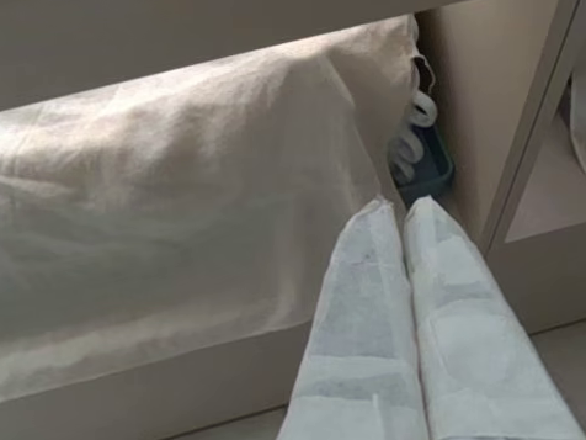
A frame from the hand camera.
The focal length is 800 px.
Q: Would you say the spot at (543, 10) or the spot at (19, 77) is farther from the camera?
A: The spot at (543, 10) is the farther one.
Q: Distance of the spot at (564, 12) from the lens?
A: The camera is 538 mm from the spot at (564, 12).
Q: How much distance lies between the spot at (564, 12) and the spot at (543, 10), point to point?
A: I get 16 mm.
